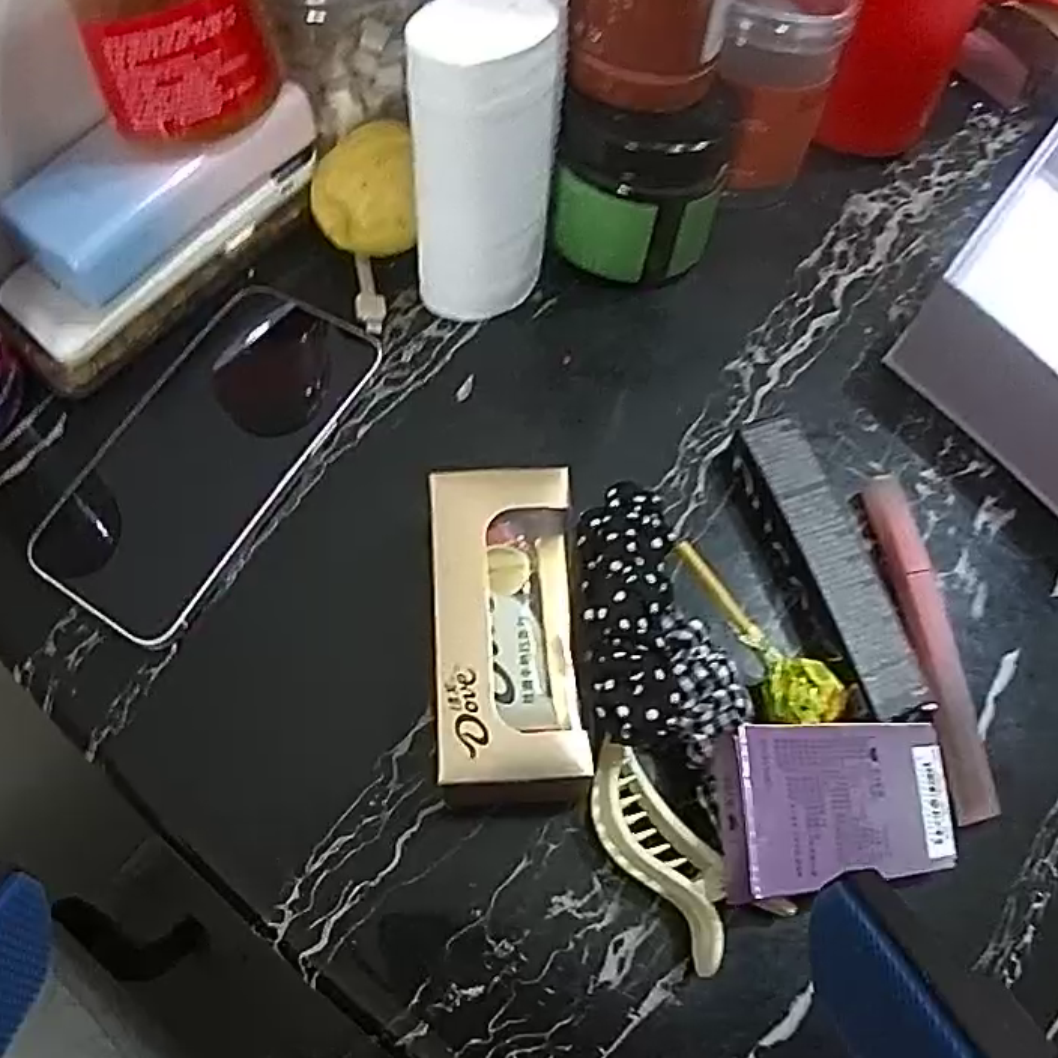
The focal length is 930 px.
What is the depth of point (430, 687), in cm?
30.0
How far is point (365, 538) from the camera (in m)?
0.32
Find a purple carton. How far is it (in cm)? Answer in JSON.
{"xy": [812, 803], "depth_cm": 24.7}
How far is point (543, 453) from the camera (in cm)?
33.1
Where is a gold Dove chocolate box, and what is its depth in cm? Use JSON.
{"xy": [502, 592], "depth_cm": 27.1}
